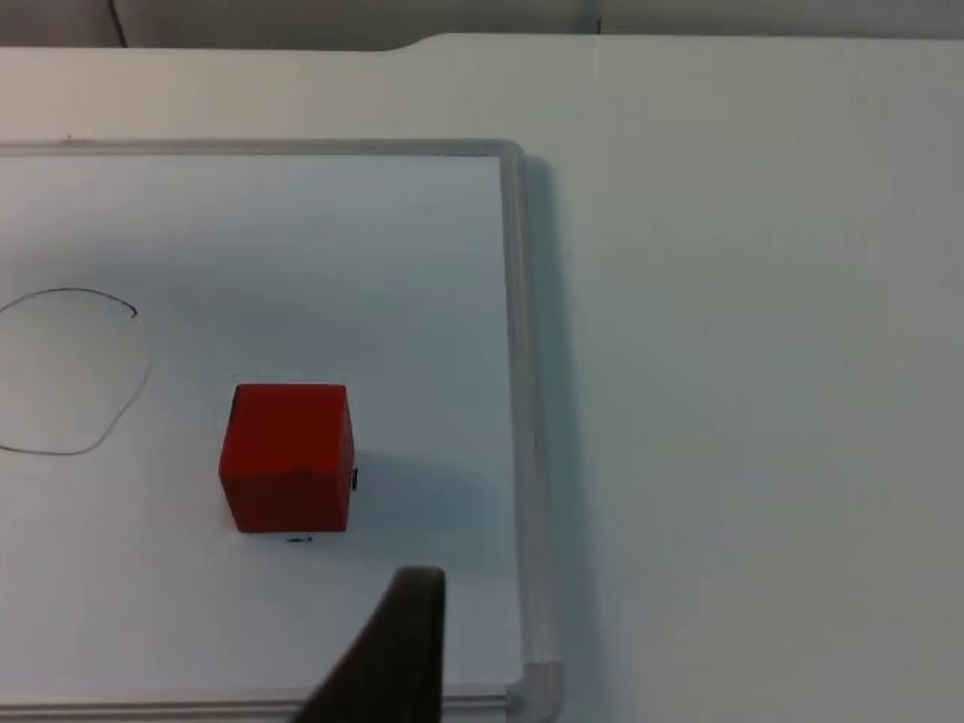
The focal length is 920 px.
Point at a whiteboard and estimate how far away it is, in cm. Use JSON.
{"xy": [286, 267], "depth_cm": 54.3}
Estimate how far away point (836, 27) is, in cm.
76.6
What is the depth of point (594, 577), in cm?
41.7
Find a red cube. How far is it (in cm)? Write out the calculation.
Position in the image: (289, 445)
Edges: (286, 384), (286, 530)
Size in the image = 530 - 384 = 146 px
True size ≈ 6.7 cm
Distance from the camera = focal length · true size / size in the image = 920 · 6.7 / 146 = 42.2 cm
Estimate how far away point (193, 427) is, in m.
0.465
